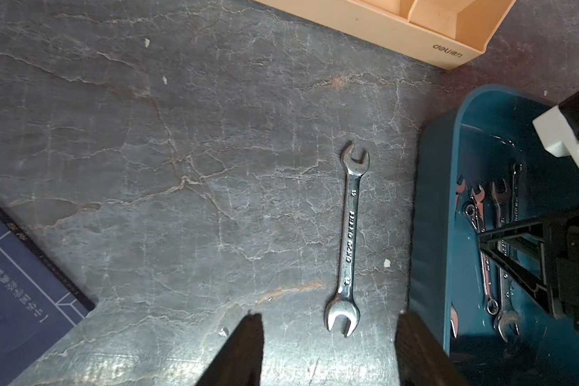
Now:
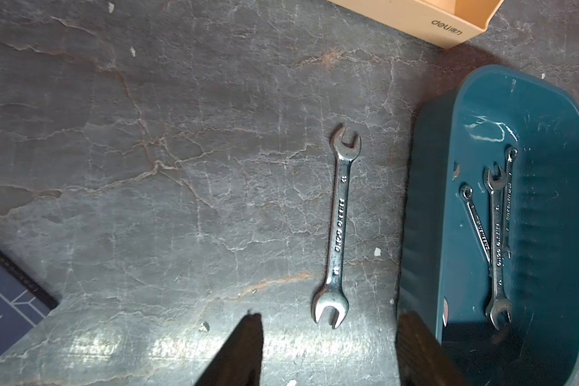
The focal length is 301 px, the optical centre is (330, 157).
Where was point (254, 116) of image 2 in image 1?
[270, 135]
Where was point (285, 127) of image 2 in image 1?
[298, 145]
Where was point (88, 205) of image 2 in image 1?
[123, 217]
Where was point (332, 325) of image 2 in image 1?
[344, 334]
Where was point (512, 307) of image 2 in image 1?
[522, 320]
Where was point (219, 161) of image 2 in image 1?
[239, 176]
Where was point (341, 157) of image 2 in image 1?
[351, 172]
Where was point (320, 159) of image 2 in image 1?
[331, 174]
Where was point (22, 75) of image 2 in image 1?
[72, 102]
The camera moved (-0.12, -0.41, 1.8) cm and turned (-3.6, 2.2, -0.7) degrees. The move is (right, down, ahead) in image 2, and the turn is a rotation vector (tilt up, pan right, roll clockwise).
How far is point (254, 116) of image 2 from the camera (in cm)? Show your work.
In image 1: (270, 135)
Lens distortion: small
Corrected for the turn = (270, 135) rotated by (3.6, -2.2, 0.7) degrees = (258, 115)
Parallax in x = 258 - 254 = 4 px, too small to triangulate
Depth ≈ 22.9 cm
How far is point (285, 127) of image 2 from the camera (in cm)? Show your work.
In image 1: (298, 145)
Lens distortion: small
Corrected for the turn = (298, 145) rotated by (3.6, -2.2, 0.7) degrees = (286, 125)
Parallax in y = 125 - 127 = -2 px, too small to triangulate
Depth ≈ 23.8 cm
